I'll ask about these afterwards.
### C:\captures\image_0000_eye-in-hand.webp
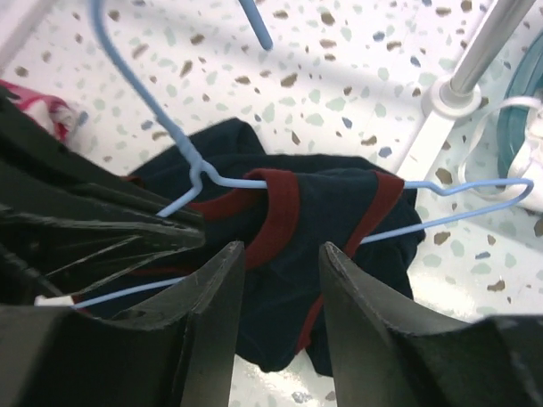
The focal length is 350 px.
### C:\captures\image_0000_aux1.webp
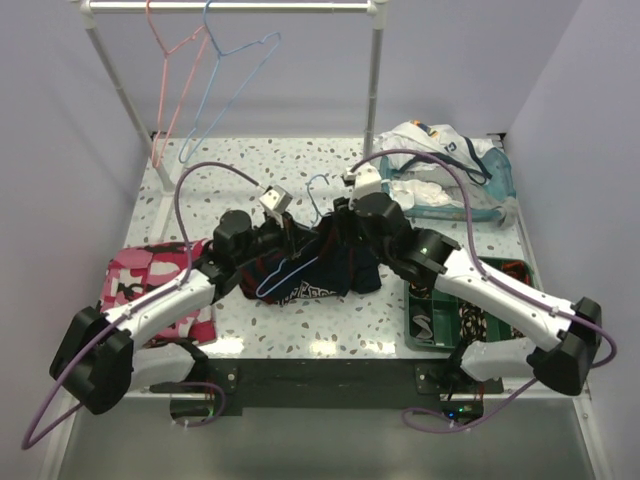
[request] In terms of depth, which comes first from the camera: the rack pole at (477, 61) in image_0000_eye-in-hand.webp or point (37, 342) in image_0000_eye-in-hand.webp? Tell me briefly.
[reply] That would be point (37, 342) in image_0000_eye-in-hand.webp.
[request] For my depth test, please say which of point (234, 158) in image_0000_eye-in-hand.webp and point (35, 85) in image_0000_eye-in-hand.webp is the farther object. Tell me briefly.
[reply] Point (35, 85) in image_0000_eye-in-hand.webp lies farther out.
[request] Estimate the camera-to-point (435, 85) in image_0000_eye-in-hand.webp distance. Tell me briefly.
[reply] It's roughly 0.392 m from the lens.
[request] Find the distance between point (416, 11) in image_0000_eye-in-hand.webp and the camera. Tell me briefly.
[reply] Roughly 0.445 m from the viewpoint.
